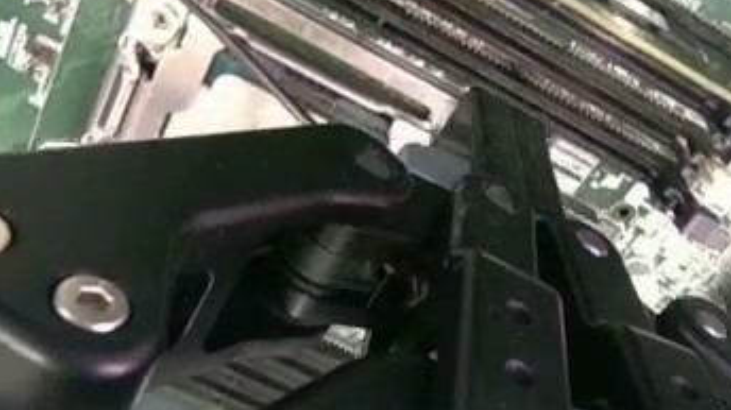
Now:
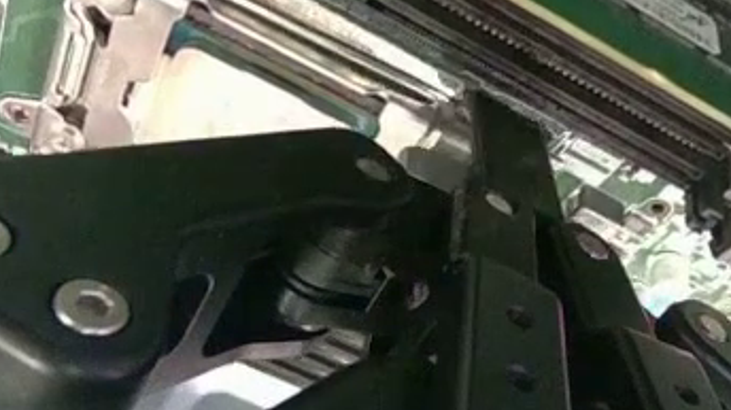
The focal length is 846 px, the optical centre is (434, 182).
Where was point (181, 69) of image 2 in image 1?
[216, 96]
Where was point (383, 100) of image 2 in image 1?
[391, 118]
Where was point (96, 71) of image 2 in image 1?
[137, 106]
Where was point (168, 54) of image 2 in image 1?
[206, 84]
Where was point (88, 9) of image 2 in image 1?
[138, 47]
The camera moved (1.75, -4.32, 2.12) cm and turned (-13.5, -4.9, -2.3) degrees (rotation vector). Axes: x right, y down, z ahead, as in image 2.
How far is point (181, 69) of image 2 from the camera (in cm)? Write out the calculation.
Same point in image 1: (216, 96)
Lens distortion: small
Without the rotation = (216, 96) rotated by (13.5, 4.9, 2.3) degrees = (290, -119)
Disparity in y = -119 − 69 = -188 px
Pixels from centre = -119 − 182 = -301 px
Depth = (focal length × move down − pixels from centre × move ahead) ÷ disparity = (846 × (-4.32) − (-301) × 2.12) ÷ (-188) = (-3654.72 − (-638.12)) ÷ (-188) = -3016.6 ÷ (-188) = 16.0 cm
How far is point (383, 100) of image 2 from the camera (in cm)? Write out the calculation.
Same point in image 1: (391, 118)
Lens distortion: small
Without the rotation = (391, 118) rotated by (13.5, 4.9, 2.3) degrees = (470, -90)
Disparity in y = -90 − 100 = -190 px
Pixels from centre = -90 − 182 = -272 px
Depth = (focal length × move down − pixels from centre × move ahead) ÷ disparity = (846 × (-4.32) − (-272) × 2.12) ÷ (-190) = (-3654.72 − (-576.64)) ÷ (-190) = -3078.08 ÷ (-190) = 16.2 cm
